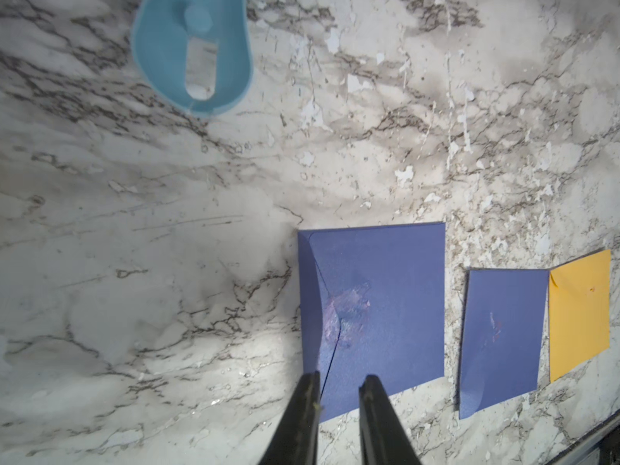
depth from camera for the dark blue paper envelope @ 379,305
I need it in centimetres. 16.5 centimeters
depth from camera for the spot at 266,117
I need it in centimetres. 14.1 centimeters
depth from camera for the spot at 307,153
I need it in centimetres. 14.8 centimeters
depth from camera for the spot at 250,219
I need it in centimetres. 14.1 centimeters
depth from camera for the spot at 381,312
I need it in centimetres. 16.6 centimeters
